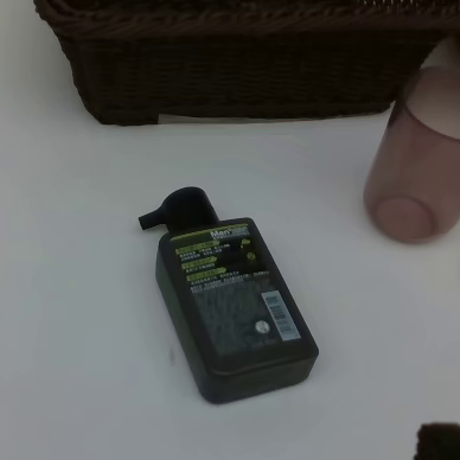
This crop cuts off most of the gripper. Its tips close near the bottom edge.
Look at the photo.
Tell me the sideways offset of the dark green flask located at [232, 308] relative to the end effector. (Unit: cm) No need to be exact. Maybe 3 cm to the right.
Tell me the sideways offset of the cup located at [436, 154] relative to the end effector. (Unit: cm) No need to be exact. Maybe 15 cm to the right.
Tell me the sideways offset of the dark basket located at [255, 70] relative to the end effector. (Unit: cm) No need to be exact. Maybe 6 cm to the right.
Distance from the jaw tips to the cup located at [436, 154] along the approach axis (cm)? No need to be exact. 30 cm in the pointing direction.
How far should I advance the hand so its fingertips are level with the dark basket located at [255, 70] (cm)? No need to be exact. Approximately 41 cm.
